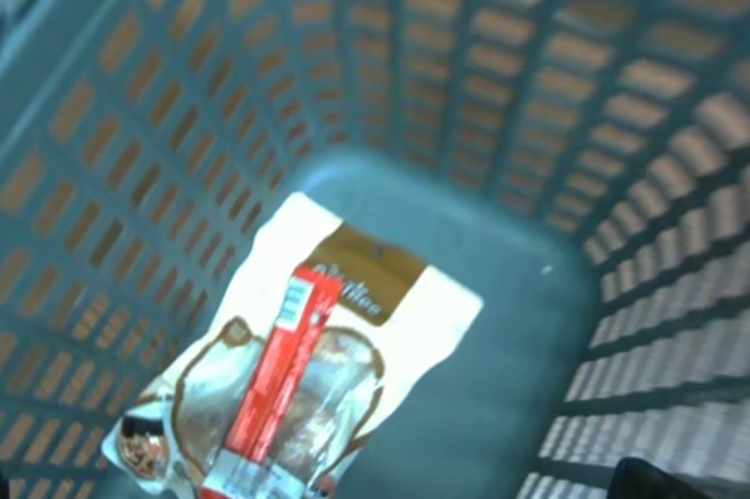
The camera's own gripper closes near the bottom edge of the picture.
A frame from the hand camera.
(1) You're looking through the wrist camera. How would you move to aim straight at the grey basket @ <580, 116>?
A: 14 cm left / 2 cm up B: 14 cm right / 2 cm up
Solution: B: 14 cm right / 2 cm up
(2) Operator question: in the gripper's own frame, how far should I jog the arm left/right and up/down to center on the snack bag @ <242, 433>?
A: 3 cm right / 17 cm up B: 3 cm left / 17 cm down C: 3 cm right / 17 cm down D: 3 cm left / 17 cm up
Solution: B: 3 cm left / 17 cm down
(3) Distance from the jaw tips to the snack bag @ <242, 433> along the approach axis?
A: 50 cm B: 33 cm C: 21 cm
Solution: C: 21 cm
